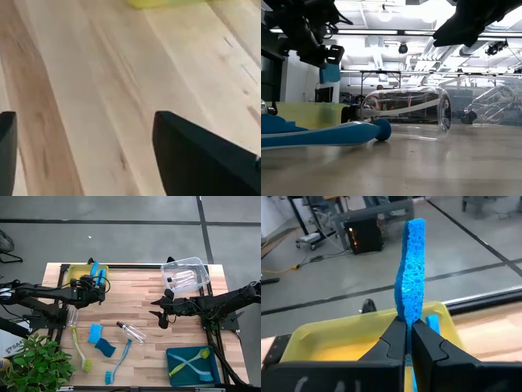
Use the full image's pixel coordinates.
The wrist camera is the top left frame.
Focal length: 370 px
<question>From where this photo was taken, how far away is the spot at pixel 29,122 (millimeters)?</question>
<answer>Its depth is about 330 mm.</answer>
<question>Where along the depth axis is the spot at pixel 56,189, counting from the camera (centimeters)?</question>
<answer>Close to 29.8 cm.</answer>
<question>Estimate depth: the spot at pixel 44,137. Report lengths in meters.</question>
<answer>Its depth is about 0.324 m.</answer>
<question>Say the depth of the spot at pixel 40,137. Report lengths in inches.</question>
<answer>The depth is 12.7 in.</answer>
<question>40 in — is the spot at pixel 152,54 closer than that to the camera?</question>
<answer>Yes</answer>
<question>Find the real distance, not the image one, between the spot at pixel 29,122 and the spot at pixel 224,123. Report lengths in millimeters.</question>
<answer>They're about 182 mm apart.</answer>
